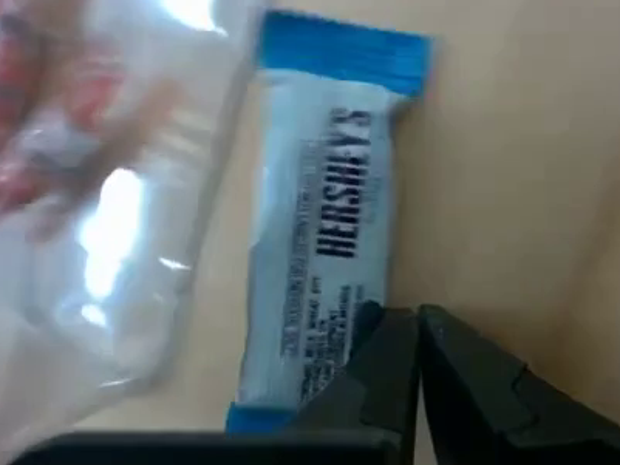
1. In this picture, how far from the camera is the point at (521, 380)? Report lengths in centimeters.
6.7
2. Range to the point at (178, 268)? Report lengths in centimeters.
14.0
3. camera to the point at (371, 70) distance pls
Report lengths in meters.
0.098
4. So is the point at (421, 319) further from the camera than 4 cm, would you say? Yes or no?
yes
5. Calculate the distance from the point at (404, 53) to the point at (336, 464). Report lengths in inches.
3.3
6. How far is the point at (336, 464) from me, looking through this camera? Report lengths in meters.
0.035
